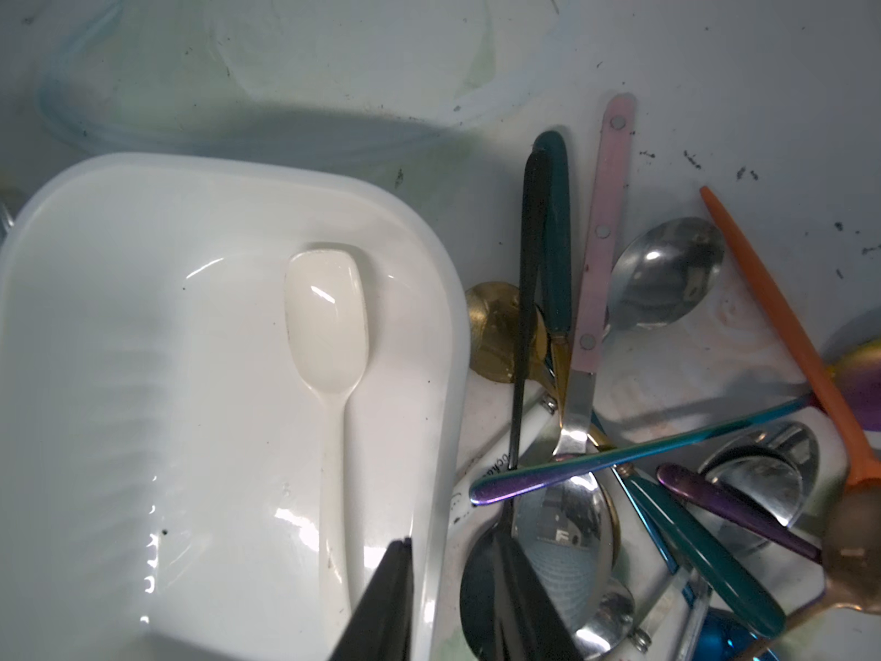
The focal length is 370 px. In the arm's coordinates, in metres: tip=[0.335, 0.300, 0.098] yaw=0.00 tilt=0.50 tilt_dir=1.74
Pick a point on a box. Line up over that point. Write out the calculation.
Box: pixel (139, 400)
Going straight down, the gripper lands at: (449, 520)
Error right in the picture ~ -0.157 m
Error up in the picture ~ 0.025 m
Picture right, in the arm's axes = (cos(yaw), sin(yaw)) = (cos(0.00), sin(0.00)) = (1.000, 0.000)
Picture up, in the arm's axes = (-sin(yaw), cos(yaw)) = (0.000, 1.000)
Move = error right * picture right + error up * picture up = -0.157 * (1.000, 0.000) + 0.025 * (0.000, 1.000) = (-0.157, 0.025) m
New position = tip + move = (0.335, 0.300) + (-0.157, 0.025) = (0.178, 0.325) m
Length of the move = sqrt((-0.157)**2 + 0.025**2) = 0.159 m
Lined up to begin with (within 0.02 m)? 0.159 >= 0.02, so no
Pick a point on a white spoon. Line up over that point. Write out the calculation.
White spoon: pixel (327, 320)
Going straight down, the gripper lands at: (449, 520)
Error right in the picture ~ -0.062 m
Error up in the picture ~ 0.061 m
Picture right, in the arm's axes = (cos(yaw), sin(yaw)) = (cos(0.00), sin(0.00)) = (1.000, 0.000)
Picture up, in the arm's axes = (-sin(yaw), cos(yaw)) = (0.000, 1.000)
Move = error right * picture right + error up * picture up = -0.062 * (1.000, 0.000) + 0.061 * (0.000, 1.000) = (-0.062, 0.061) m
New position = tip + move = (0.335, 0.300) + (-0.062, 0.061) = (0.273, 0.361) m
Length of the move = sqrt((-0.062)**2 + 0.061**2) = 0.087 m
Lined up to begin with (within 0.02 m)? 0.087 >= 0.02, so no
